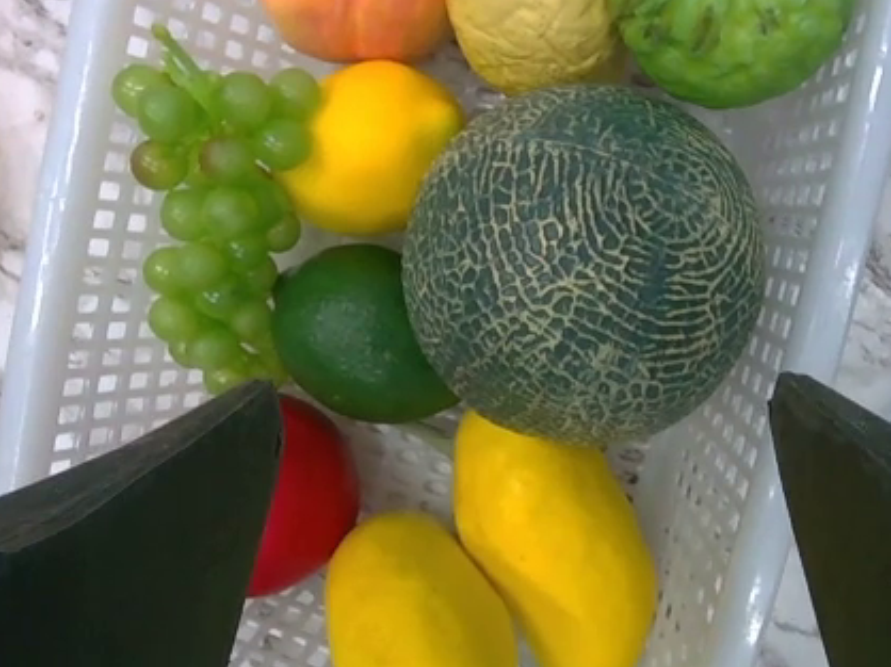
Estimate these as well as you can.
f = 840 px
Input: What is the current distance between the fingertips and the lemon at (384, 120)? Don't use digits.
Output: seven inches
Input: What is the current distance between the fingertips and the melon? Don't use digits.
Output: three inches
